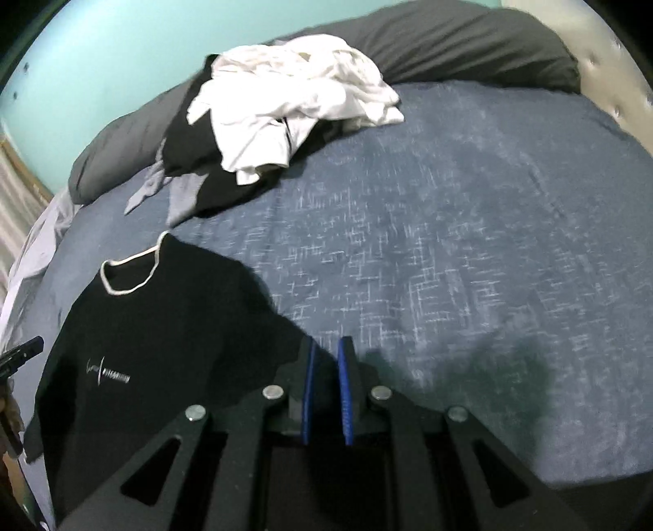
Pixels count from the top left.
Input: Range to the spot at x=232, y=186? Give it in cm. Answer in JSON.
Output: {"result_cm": 30.2}
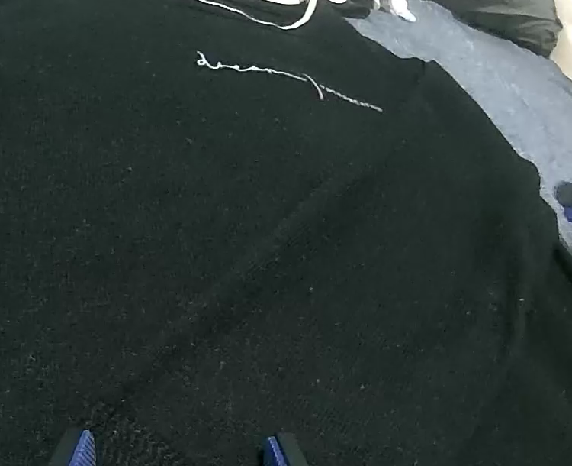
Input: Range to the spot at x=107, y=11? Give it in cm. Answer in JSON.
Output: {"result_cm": 25.5}
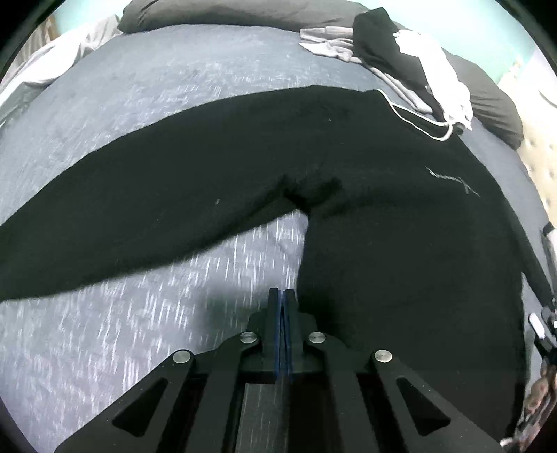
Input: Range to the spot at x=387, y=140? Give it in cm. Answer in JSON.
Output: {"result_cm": 20.0}
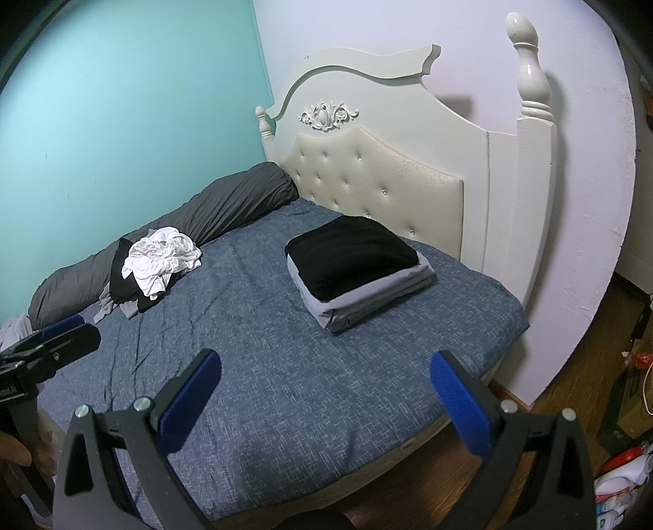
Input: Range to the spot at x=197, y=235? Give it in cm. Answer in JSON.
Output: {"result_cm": 106.9}
